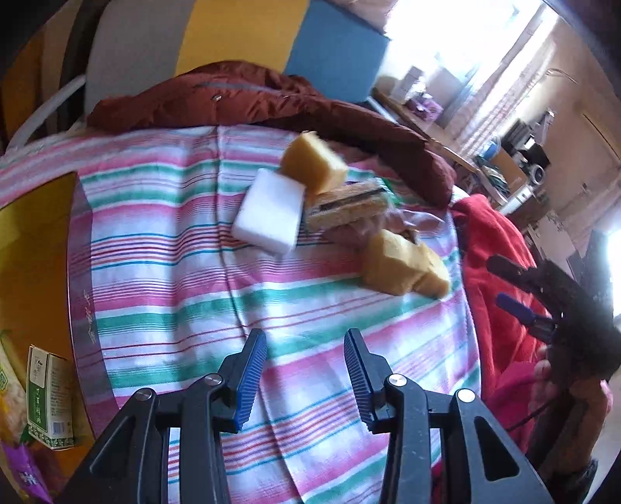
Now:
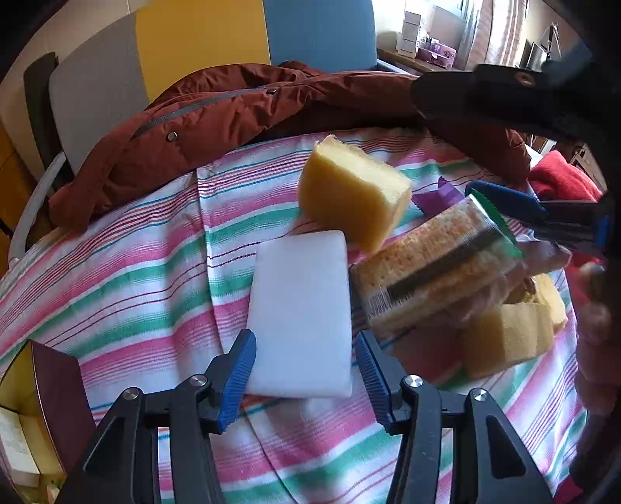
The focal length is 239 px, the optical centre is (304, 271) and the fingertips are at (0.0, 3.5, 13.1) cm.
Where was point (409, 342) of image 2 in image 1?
[327, 248]
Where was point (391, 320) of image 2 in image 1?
[318, 219]
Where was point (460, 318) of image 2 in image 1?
[359, 232]
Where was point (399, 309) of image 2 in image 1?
[324, 214]
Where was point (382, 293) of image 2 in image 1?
[316, 207]
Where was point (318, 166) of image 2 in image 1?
[300, 143]
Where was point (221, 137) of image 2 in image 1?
[243, 112]
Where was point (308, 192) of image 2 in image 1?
[289, 156]
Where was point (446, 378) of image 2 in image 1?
[346, 277]
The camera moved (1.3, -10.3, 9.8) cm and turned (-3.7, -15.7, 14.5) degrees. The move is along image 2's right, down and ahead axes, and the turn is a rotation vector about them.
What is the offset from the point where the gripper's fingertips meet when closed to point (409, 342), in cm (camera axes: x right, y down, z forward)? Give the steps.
In image 1: (327, 248)
Lens distortion: large, but it has little effect on this depth
Corrected for the turn = (327, 248) rotated by (3.7, 15.7, -14.5) degrees = (387, 216)
Parallax in y = 216 - 342 = -126 px
Pixels from centre = 216 - 271 = -55 px
Depth = (focal length * move down - pixels from centre * move ahead) / parallax = (239 * (-10.3) - (-55) * 9.8) / (-126) = (-2461.7 - (-539)) / (-126) = -1922.7 / (-126) = 15.3 cm
Right of the camera ≈ 7.4 cm
Down from the camera ≈ 5.0 cm
From the fingertips = (right, down, depth) - fingertips = (7.4, 5.0, 15.3) - (0.0, 3.5, 13.1) = (7.4, 1.5, 2.2) cm
Would the fingertips close on that exact spot? no
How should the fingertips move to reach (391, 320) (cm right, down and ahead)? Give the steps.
In image 1: (318, 219)
Lens distortion: small
Corrected for the turn = (318, 219) rotated by (3.7, 15.7, -14.5) degrees = (370, 189)
Parallax in y = 189 - 320 = -131 px
Pixels from centre = 189 - 271 = -82 px
Depth = (focal length * move down - pixels from centre * move ahead) / parallax = (239 * (-10.3) - (-82) * 9.8) / (-131) = (-2461.7 - (-803.6)) / (-131) = -1658.1 / (-131) = 12.7 cm
Right of the camera ≈ 4.9 cm
Down from the camera ≈ 2.8 cm
From the fingertips = (right, down, depth) - fingertips = (4.9, 2.8, 12.7) - (0.0, 3.5, 13.1) = (4.9, -0.7, -0.4) cm
Would the fingertips close on that exact spot? maybe
